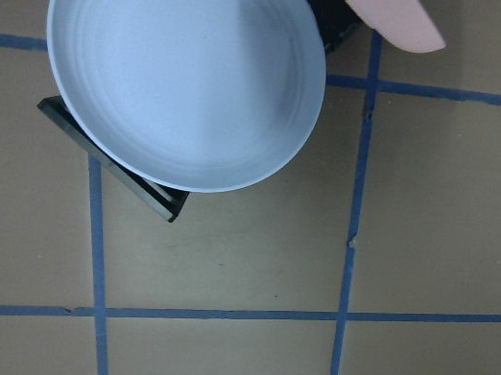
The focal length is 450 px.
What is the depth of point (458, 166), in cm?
45.9
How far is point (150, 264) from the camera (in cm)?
43.8
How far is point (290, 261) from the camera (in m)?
0.463
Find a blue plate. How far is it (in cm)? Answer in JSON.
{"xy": [189, 91], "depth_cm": 36.8}
